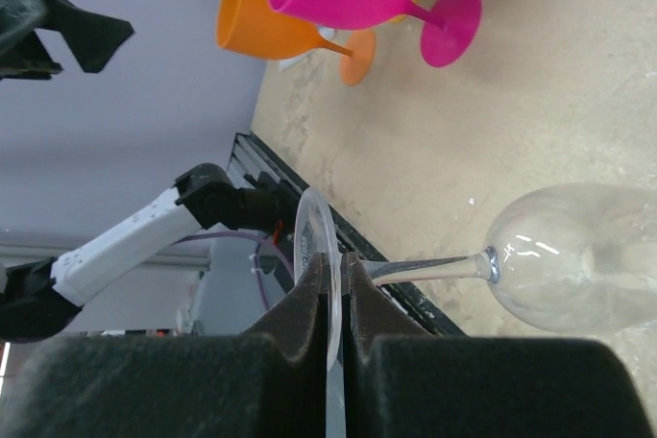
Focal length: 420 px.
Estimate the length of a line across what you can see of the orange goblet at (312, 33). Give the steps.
Actual size ≈ 18.2 cm
Endpoints: (220, 6), (374, 51)
Apparent size = sqrt((374 - 220)^2 + (51 - 6)^2) = 160 px
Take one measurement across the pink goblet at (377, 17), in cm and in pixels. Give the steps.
Actual size ≈ 17.9 cm
Endpoints: (270, 4), (477, 29)
Apparent size = sqrt((477 - 270)^2 + (29 - 4)^2) = 209 px
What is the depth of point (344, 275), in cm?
11.5
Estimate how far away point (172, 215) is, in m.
0.550
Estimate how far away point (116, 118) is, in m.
0.755
